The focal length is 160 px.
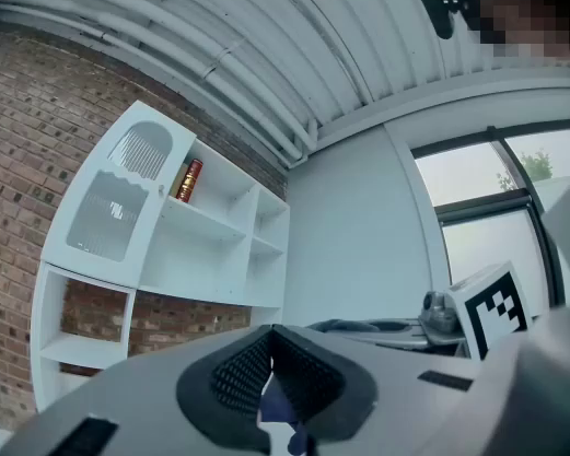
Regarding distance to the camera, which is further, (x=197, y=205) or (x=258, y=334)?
(x=197, y=205)

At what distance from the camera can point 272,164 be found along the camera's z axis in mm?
1667

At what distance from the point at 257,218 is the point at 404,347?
113.7 cm

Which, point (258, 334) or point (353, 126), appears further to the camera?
point (353, 126)

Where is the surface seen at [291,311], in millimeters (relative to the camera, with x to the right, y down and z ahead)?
(54, 605, 1112)

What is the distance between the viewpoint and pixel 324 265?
112.4 cm

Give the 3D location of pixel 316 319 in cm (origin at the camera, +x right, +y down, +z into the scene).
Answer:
(21.8, 60.3, 98.6)

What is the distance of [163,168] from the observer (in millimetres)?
493

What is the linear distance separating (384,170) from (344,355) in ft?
4.57

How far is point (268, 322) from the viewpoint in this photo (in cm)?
84.4

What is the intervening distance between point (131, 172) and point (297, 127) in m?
1.16

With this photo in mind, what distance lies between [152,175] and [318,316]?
3.792 feet

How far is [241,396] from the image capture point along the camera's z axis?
58 mm

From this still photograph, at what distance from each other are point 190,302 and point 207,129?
1.20 metres

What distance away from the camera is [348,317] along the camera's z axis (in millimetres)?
888

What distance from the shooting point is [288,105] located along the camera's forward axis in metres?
1.39

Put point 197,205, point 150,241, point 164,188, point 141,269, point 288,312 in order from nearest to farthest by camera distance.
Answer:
1. point 141,269
2. point 150,241
3. point 164,188
4. point 197,205
5. point 288,312

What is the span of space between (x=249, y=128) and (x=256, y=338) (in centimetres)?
148.2

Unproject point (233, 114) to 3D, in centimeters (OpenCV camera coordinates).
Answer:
(-38.3, -89.7, 113.3)

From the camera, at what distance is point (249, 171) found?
53.58 inches

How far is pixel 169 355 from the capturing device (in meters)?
0.05

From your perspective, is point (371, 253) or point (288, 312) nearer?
point (371, 253)

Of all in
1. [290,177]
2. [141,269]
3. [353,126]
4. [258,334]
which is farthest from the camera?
[290,177]
